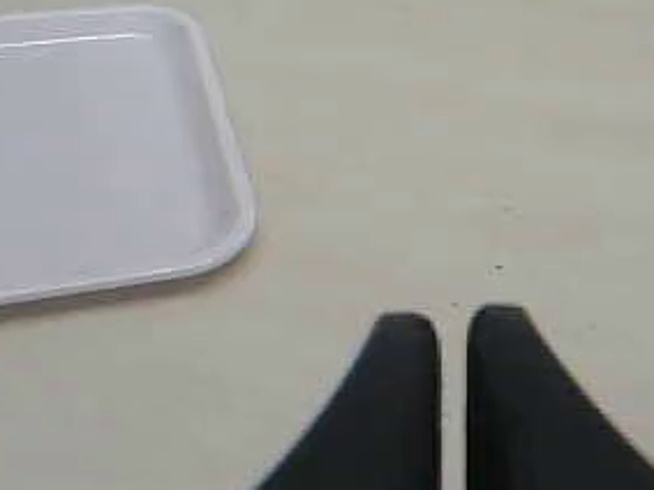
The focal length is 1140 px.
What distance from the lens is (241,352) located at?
1.228ft

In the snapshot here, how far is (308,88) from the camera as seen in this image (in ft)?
1.613

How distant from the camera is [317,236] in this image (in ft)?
1.369

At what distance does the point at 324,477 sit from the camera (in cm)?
8.4

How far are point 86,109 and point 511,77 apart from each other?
0.606ft

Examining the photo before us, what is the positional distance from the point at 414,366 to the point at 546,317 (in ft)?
0.964

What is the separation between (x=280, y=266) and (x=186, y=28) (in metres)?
0.158

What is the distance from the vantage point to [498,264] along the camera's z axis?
0.409m

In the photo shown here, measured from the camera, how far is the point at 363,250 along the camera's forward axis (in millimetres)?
412

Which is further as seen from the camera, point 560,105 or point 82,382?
point 560,105

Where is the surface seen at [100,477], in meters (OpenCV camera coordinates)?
(-0.064, 0.065, 0.338)

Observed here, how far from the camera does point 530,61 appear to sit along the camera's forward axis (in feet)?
1.685

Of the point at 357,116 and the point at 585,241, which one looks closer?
the point at 585,241

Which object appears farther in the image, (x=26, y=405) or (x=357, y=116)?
(x=357, y=116)

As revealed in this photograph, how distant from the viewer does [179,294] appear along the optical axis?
15.50 inches

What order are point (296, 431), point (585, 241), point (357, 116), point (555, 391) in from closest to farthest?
point (555, 391) < point (296, 431) < point (585, 241) < point (357, 116)

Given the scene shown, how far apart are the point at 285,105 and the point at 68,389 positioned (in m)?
0.168

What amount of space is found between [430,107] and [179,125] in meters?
0.106

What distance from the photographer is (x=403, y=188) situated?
441mm

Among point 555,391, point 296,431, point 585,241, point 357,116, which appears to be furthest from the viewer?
point 357,116

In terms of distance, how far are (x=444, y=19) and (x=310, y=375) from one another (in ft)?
0.777

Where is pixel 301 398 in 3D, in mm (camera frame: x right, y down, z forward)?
(-8, 47, 361)

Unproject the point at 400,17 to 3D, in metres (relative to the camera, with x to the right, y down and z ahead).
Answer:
(0.035, -0.110, 0.541)
